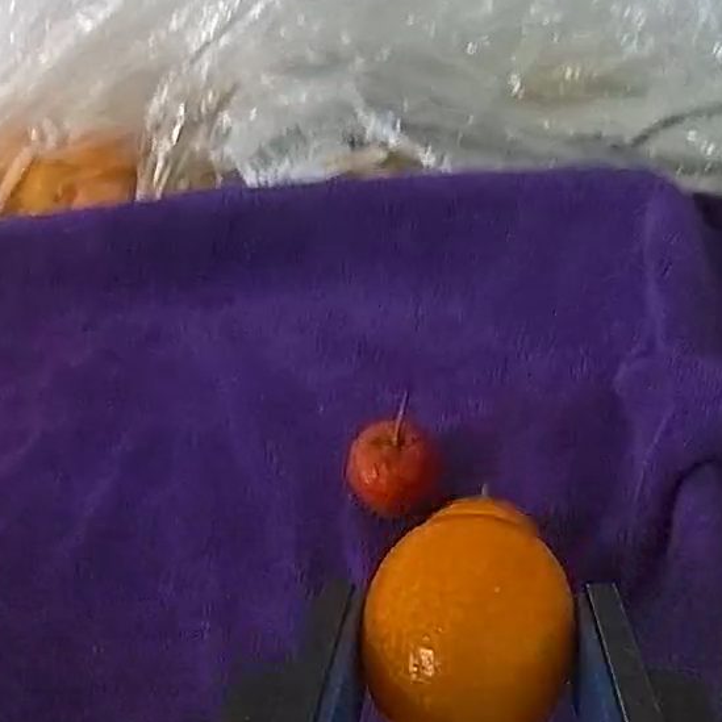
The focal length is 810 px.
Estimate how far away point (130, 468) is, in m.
0.22
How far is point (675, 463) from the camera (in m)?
0.15
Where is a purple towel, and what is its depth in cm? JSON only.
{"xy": [120, 410], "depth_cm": 23.9}
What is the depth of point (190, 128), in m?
0.30
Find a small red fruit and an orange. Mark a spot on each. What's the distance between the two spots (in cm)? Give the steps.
Small red fruit: at (389, 470), depth ≈ 18.9 cm
Orange: at (470, 612), depth ≈ 10.2 cm
Gap across the image ≈ 2.2 cm
Depth gap = 18.9 − 10.2 = 8.7 cm
Straight-line distance = √(gap across the image² + depth gap²) = √(2.2² + 8.7²) = 9.0 cm
